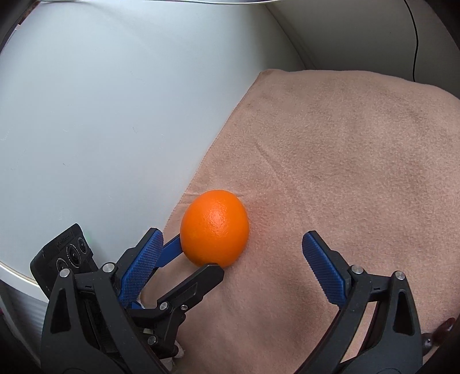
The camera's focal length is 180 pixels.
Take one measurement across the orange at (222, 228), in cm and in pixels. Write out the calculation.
Physical size ≈ 6.1 cm
Edge pixels: (180, 225), (249, 230)
Apparent size = √((249 - 180)² + (230 - 225)²) = 69 px
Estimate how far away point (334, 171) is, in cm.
13.5
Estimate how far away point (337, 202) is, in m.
0.124
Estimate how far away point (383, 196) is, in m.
0.099
